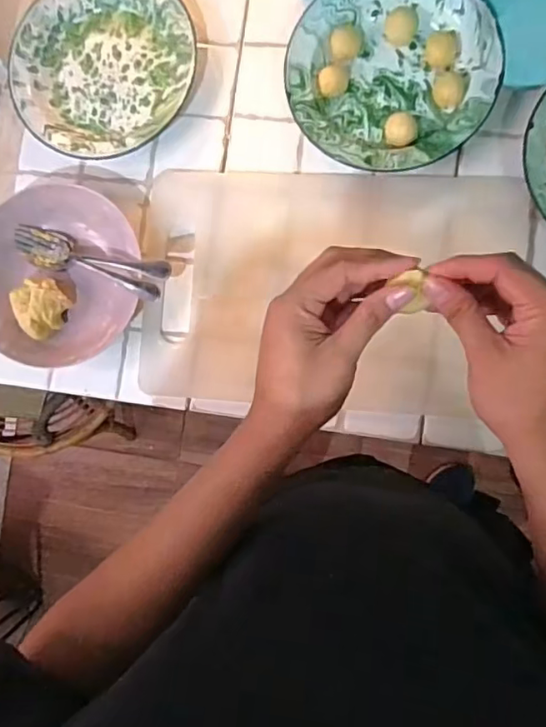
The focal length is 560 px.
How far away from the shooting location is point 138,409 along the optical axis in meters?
1.507

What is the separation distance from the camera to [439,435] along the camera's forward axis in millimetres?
579

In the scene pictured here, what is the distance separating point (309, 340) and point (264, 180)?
30.7 cm

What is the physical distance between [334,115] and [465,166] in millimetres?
149

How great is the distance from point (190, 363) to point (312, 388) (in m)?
0.273

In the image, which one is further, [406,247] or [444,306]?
[406,247]

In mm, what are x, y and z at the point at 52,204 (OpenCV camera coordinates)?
(-247, -178, 630)

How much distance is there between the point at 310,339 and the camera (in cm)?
37.0

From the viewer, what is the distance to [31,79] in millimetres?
646

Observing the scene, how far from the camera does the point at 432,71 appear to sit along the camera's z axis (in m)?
0.606

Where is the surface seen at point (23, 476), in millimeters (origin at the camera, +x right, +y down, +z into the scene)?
(-701, 319, 1552)

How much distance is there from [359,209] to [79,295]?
0.322 meters

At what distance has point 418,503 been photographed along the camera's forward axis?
51.6cm

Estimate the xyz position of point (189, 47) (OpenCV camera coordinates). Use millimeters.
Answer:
(-91, -344, 624)

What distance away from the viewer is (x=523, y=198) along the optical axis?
1.920 feet

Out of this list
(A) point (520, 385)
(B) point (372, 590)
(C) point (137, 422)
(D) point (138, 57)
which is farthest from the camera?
(C) point (137, 422)

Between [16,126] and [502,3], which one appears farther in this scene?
[16,126]

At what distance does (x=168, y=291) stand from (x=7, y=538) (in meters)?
1.257

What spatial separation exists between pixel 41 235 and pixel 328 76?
0.357 m

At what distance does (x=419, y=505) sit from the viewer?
0.515m

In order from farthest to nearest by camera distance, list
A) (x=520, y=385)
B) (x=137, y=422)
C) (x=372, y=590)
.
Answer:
(x=137, y=422) → (x=372, y=590) → (x=520, y=385)

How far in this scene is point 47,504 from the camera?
1559 millimetres

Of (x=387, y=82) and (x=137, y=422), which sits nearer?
(x=387, y=82)
